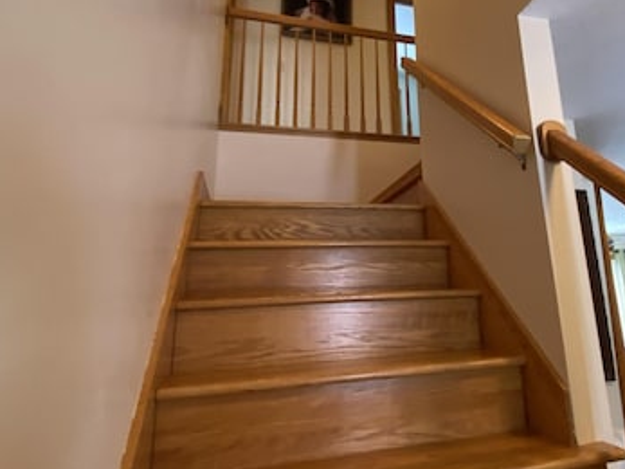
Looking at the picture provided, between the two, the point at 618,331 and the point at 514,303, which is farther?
the point at 514,303

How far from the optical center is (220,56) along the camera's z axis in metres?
2.90

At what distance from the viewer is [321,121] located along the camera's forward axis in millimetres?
3801

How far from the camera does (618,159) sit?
2.77 m

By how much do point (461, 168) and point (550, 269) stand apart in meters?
0.62

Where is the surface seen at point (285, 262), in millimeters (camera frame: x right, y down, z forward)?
(-81, 86, 1833)

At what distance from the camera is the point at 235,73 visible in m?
3.84

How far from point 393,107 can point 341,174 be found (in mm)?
755

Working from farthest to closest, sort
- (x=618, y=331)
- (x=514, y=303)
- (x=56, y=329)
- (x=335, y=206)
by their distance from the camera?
(x=335, y=206) → (x=514, y=303) → (x=618, y=331) → (x=56, y=329)

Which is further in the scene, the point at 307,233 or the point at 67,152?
the point at 307,233

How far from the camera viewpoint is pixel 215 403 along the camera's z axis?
1.33 meters

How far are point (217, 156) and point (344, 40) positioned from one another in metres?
1.67

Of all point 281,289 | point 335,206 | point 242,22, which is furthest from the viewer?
point 242,22

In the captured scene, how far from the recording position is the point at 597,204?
117 centimetres

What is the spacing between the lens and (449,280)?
1868 millimetres

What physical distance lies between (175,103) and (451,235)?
1.08 m

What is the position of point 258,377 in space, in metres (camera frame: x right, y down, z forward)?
(-0.12, 0.34, 1.36)

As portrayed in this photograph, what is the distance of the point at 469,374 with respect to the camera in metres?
1.40

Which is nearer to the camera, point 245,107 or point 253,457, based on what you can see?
point 253,457

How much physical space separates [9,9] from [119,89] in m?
0.43

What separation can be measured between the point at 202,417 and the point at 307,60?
324cm

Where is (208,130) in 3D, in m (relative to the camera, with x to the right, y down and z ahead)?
(-0.49, -0.52, 2.51)

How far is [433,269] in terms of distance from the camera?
1.88m
